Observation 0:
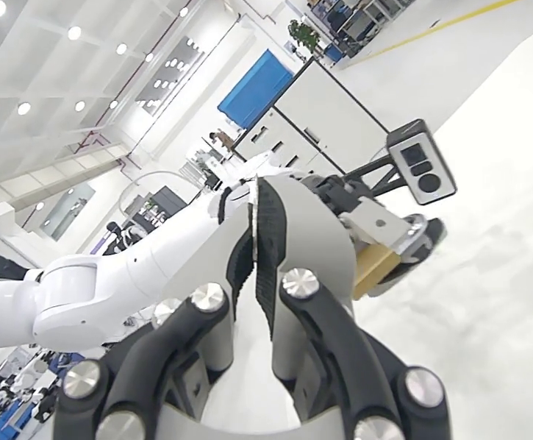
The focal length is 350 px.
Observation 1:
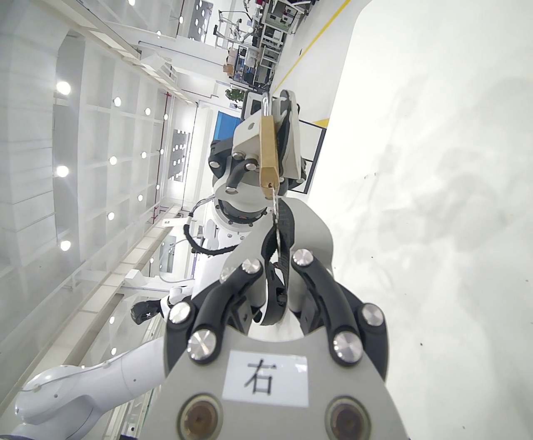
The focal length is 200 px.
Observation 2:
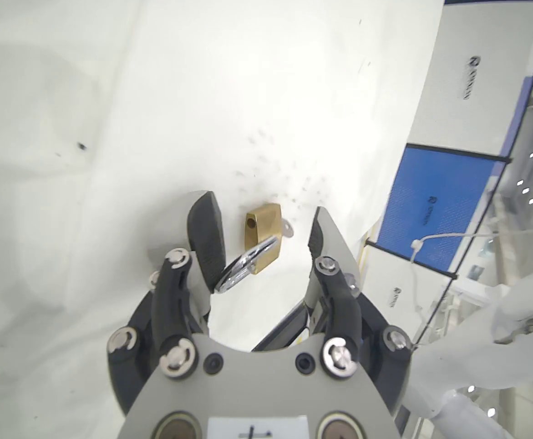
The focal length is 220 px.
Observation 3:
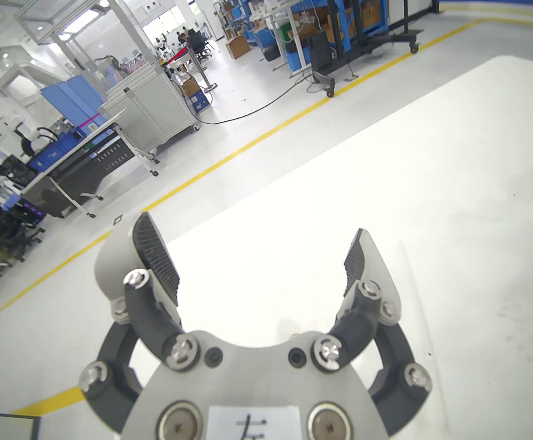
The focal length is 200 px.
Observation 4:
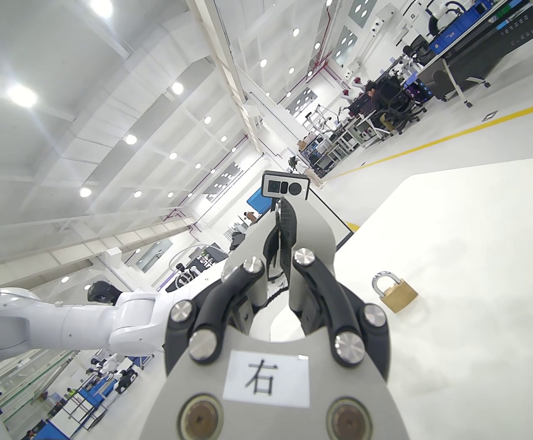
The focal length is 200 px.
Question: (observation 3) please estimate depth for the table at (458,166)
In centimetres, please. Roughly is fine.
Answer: 28 cm

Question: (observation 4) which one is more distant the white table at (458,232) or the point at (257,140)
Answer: The point at (257,140)

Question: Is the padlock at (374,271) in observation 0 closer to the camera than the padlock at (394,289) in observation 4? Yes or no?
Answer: Yes

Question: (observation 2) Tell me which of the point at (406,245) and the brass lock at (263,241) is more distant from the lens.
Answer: The point at (406,245)

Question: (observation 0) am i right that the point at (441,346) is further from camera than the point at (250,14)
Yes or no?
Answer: No

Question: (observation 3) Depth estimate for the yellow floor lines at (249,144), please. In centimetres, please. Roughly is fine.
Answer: 196 cm

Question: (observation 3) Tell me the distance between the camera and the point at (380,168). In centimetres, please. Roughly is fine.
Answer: 33 cm

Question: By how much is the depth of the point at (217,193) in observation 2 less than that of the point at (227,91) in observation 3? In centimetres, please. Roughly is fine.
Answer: 323 cm

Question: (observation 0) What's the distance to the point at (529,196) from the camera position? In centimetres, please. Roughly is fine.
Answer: 34 cm

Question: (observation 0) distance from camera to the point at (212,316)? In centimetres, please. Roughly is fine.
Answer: 8 cm

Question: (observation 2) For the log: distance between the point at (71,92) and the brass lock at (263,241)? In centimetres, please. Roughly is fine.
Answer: 11 cm

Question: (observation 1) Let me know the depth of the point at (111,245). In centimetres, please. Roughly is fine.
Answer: 450 cm

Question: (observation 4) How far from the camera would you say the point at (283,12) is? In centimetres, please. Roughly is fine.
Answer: 444 cm

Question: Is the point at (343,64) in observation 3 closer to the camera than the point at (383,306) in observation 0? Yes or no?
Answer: No

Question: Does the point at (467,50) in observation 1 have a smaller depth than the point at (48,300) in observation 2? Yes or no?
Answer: No

